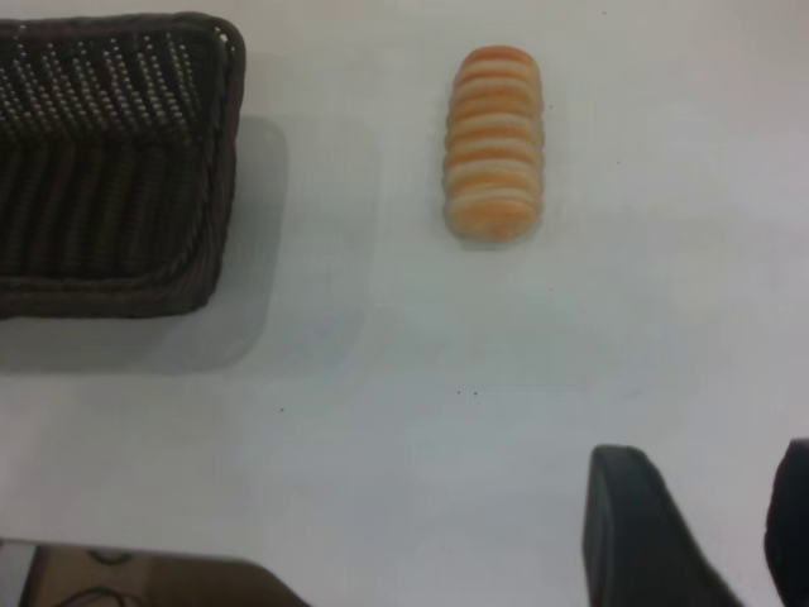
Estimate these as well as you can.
The estimate for the length of the bread is one hundred twenty-eight millimetres.
Measured across, the bread comes to sixty-two millimetres.
